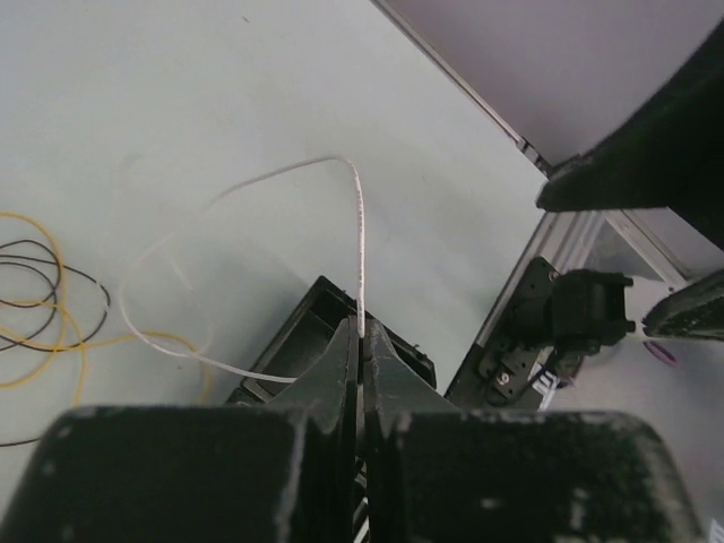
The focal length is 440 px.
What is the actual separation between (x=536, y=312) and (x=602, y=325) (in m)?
0.091

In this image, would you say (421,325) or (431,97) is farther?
(431,97)

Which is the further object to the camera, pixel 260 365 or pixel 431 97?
pixel 431 97

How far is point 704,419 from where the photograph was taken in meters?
0.682

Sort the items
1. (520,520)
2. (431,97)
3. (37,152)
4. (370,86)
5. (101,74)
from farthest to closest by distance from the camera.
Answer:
(431,97)
(370,86)
(101,74)
(37,152)
(520,520)

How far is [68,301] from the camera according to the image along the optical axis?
38.9cm

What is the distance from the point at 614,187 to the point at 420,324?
0.348 m

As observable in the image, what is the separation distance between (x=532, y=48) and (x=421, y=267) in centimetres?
36.4

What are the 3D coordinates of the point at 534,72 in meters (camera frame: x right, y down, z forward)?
(0.249, -0.299, 0.648)

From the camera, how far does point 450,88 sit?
638 mm

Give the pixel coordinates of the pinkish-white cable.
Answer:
(360,232)

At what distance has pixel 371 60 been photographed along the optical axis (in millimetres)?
591

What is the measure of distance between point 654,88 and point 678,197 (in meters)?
0.487

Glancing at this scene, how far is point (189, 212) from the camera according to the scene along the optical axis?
449mm

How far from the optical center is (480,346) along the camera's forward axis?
54.9cm

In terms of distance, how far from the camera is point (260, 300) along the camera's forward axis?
17.98 inches

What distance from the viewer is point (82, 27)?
44.9 cm

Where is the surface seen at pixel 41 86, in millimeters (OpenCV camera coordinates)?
(-312, -181, 421)
